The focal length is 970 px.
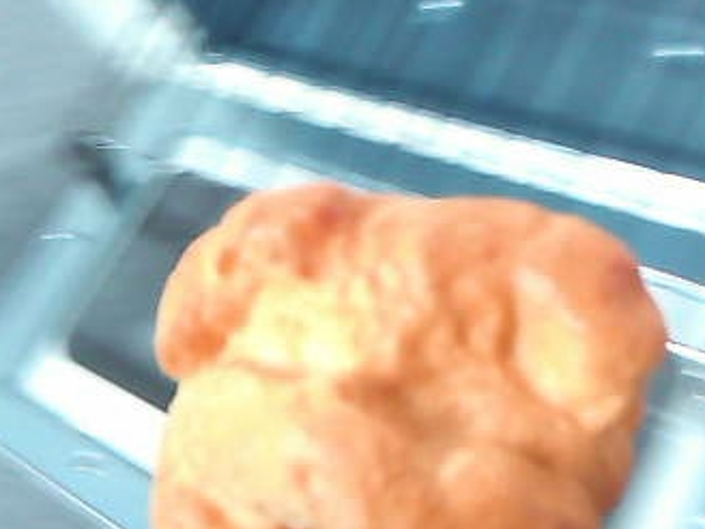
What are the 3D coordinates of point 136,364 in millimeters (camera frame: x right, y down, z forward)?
(-90, 42, 403)

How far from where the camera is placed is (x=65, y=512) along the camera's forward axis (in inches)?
14.98

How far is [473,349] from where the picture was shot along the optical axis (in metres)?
0.088

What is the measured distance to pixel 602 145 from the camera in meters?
0.349

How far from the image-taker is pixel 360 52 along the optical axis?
0.415 meters

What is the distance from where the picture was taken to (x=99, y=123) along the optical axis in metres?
0.488

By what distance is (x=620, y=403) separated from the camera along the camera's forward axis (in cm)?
8.7

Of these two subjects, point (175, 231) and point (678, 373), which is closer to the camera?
point (678, 373)

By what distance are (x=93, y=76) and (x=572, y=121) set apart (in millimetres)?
265

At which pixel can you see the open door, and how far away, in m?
(99, 349), 0.415 m

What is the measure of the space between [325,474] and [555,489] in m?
0.020

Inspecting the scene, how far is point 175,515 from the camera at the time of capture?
0.088m

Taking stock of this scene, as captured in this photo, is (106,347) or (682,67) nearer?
(682,67)

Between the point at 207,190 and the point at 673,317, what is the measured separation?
0.697 feet

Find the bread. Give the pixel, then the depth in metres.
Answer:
(398, 437), 0.083 metres

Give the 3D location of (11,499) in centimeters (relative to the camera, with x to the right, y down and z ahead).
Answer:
(-13.9, 9.6, 39.4)

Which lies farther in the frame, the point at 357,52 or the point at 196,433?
the point at 357,52

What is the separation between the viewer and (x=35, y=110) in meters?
0.514

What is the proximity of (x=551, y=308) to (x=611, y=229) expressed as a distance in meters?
0.243
